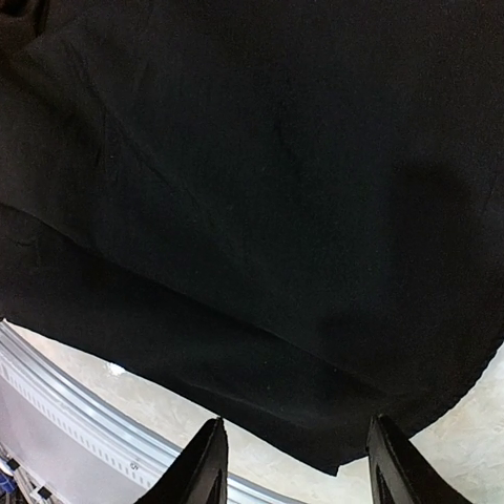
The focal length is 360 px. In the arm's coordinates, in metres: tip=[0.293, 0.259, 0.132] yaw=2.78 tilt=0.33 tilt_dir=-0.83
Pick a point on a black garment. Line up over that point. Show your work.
Black garment: pixel (314, 191)
Where the gripper would land: (355, 290)
Error right in the picture ≈ -0.024 m
Error up in the picture ≈ 0.054 m
Picture right, in the arm's axes = (cos(yaw), sin(yaw)) = (cos(2.78), sin(2.78)) = (-0.935, 0.354)
Picture up, in the arm's axes = (-sin(yaw), cos(yaw)) = (-0.354, -0.935)
Move = error right · picture right + error up · picture up = -0.024 · (-0.935, 0.354) + 0.054 · (-0.354, -0.935) = (0.003, -0.059) m
New position = tip + move = (0.293, 0.259) + (0.003, -0.059) = (0.296, 0.200) m
Distance to move = √(0.003² + (-0.059)²) = 0.059 m
Lined up already (within 0.02 m)? 0.059 ≥ 0.02, so no
